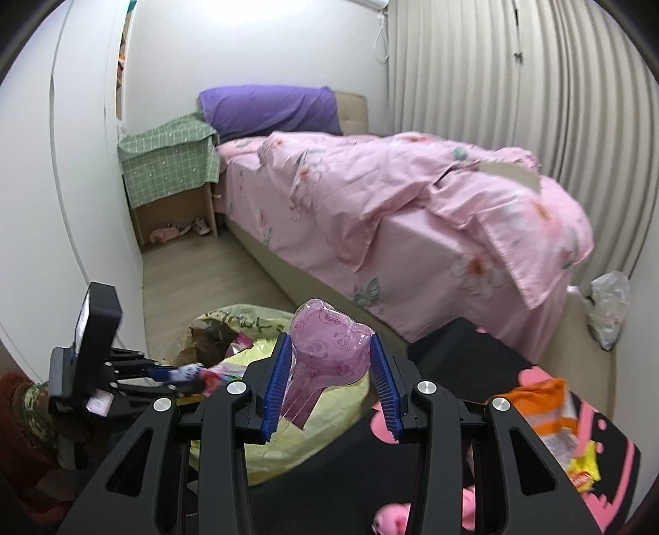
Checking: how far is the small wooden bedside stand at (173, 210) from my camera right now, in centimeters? 161.7cm
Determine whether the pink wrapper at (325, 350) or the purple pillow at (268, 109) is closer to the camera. The pink wrapper
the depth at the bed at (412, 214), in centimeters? 50.5cm
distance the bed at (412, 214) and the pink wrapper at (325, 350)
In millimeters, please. 458mm
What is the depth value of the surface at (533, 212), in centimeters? 29.3cm
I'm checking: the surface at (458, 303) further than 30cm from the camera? Yes
